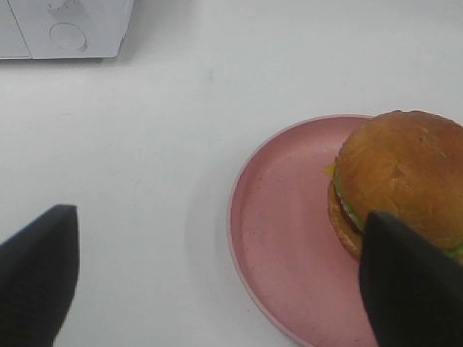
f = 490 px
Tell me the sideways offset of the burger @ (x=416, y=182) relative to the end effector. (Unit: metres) Right 0.116m.
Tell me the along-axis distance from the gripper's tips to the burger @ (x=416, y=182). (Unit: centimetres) 15.5cm.
